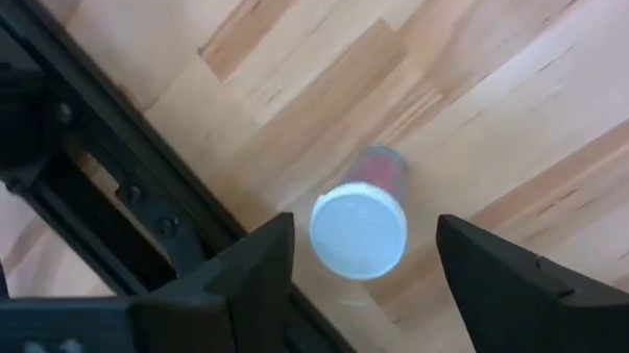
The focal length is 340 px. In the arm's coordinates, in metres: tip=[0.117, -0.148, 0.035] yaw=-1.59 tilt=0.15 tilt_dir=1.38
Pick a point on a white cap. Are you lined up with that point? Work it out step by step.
White cap: pixel (357, 231)
Where the gripper would land: (367, 227)
Gap right in the picture ≈ -0.002 m
Gap up in the picture ≈ 0.009 m
Picture right, in the arm's axes = (cos(yaw), sin(yaw)) = (cos(-1.59), sin(-1.59)) = (-0.019, -1.000)
Picture up, in the arm's axes = (-sin(yaw), cos(yaw)) = (1.000, -0.019)
Move = gap right · picture right + gap up · picture up = -0.002 · (-0.019, -1.000) + 0.009 · (1.000, -0.019) = (0.009, 0.002) m
Target = tip + move = (0.117, -0.148) + (0.009, 0.002) = (0.126, -0.146) m
Distance to move = √(0.009² + 0.002²) = 0.009 m
Lined up (within 0.02 m)? 0.009 < 0.02, so yes
